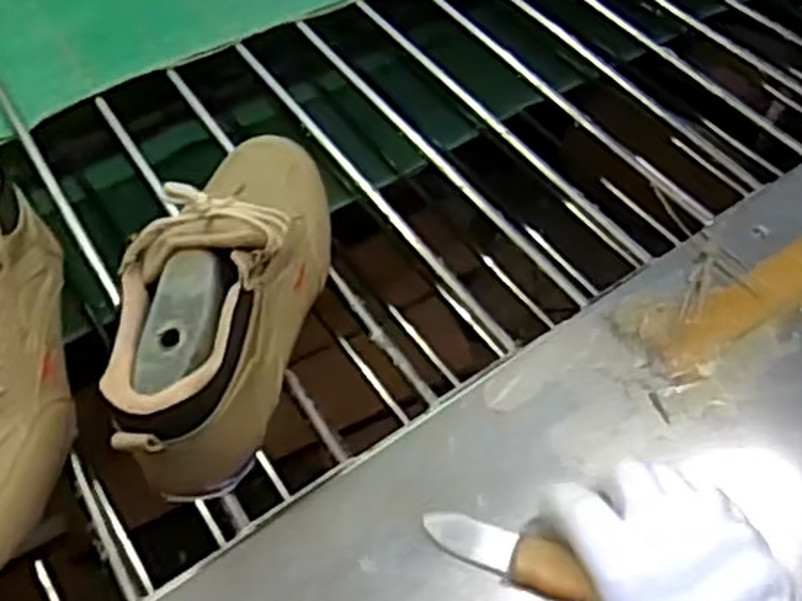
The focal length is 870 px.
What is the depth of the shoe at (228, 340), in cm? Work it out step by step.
Edges: (286, 137), (149, 486)
Physical size parallel to the image plane ≈ 24.8 cm
Apparent size = √((286 - 149)² + (486 - 137)²) = 375 px
Depth = focal length · physical size / apparent size = 870 · 24.8 / 375 = 57.5 cm
